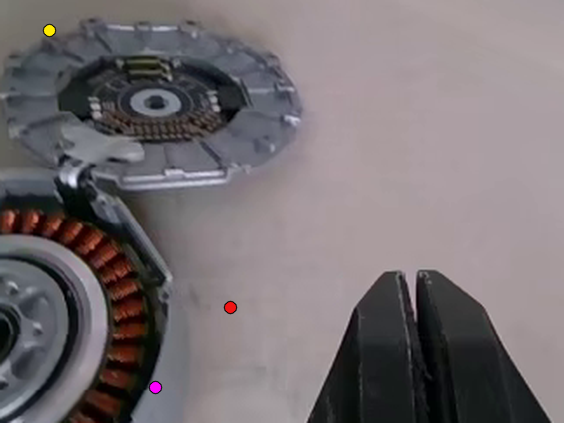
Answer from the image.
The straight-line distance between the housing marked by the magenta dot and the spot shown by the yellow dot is 162 millimeters.
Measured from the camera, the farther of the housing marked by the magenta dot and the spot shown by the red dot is the spot shown by the red dot.
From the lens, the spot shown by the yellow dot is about 260 millimeters away.
